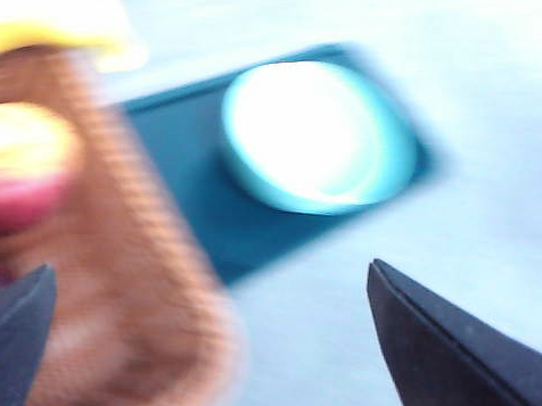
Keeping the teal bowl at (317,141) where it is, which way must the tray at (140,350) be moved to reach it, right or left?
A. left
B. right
B.

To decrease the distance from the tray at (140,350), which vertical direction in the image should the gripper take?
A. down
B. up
A.

